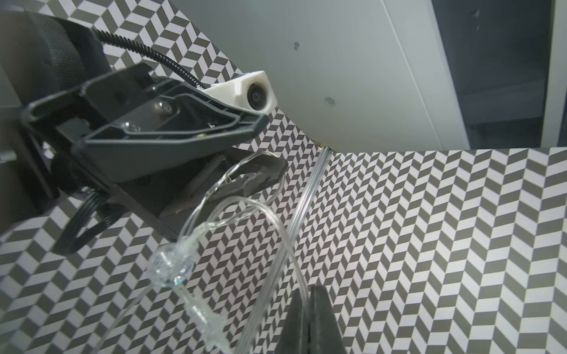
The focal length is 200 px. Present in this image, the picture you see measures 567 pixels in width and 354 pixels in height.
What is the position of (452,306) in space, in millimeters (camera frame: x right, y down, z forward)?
(274, 198, 335)

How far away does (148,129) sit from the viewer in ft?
0.352

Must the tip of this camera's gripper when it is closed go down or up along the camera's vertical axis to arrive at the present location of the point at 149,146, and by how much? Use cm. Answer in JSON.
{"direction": "up", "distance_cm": 6.6}

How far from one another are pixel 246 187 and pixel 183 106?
0.198ft

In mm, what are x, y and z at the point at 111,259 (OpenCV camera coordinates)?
(-383, 156, 422)

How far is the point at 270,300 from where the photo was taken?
2.007 feet

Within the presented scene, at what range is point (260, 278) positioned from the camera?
25.91 inches

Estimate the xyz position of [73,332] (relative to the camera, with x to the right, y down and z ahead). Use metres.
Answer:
(-0.433, 0.280, 0.394)

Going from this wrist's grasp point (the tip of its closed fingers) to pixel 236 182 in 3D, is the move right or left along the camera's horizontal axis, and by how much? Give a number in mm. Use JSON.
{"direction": "left", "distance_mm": 31}

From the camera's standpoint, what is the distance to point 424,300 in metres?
0.364

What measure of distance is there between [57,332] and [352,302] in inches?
23.32

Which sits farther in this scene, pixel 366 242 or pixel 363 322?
pixel 366 242

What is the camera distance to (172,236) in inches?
5.13

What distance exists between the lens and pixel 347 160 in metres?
0.674

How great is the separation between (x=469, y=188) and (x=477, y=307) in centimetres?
20.1

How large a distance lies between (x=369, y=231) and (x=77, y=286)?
2.084ft

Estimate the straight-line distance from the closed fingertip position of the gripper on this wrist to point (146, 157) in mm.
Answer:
92

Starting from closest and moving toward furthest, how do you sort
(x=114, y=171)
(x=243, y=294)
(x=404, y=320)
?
(x=114, y=171) < (x=404, y=320) < (x=243, y=294)

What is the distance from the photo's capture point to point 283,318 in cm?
7.4

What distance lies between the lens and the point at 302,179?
2.332ft

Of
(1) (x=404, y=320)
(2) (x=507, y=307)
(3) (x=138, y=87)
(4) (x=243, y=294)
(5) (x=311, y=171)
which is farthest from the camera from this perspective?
(5) (x=311, y=171)

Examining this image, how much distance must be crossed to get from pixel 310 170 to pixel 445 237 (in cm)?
43.6

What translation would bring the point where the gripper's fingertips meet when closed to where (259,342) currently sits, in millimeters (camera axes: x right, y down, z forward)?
(-89, 378, 470)

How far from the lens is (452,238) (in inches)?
14.87

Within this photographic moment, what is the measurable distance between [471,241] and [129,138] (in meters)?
0.495

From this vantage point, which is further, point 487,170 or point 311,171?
point 311,171
